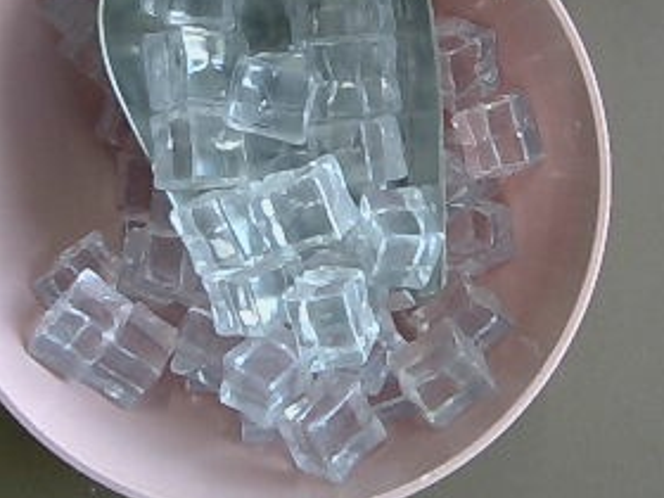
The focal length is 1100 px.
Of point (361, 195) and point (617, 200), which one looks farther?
point (617, 200)

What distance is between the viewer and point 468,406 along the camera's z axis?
33.7cm

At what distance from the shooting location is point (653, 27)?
40.9 cm

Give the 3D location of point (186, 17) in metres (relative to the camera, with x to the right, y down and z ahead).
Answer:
(-0.043, -0.069, 0.322)

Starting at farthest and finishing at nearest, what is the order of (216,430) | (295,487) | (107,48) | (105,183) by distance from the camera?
(105,183)
(216,430)
(295,487)
(107,48)

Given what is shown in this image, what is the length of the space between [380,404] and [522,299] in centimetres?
5.6

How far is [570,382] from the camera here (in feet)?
1.364

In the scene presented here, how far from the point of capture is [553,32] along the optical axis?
12.52 inches

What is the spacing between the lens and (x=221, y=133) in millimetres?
325

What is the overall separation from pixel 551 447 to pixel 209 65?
0.649 ft

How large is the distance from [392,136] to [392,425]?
0.295ft

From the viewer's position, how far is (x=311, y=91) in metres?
0.323

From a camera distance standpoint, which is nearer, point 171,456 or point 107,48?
point 107,48

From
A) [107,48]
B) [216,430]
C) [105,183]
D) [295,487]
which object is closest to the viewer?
[107,48]

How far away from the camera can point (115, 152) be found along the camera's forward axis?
0.391m

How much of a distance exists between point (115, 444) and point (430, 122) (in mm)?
135

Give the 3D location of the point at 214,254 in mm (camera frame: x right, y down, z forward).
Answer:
(-35, 2, 329)

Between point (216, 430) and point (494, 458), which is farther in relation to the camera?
point (494, 458)

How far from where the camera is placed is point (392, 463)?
33.3cm

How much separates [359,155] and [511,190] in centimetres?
7.1

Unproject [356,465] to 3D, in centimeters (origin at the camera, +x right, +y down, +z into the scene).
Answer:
(0.8, 6.5, 33.9)

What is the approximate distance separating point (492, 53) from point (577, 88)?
0.046 metres

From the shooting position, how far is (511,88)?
362 millimetres
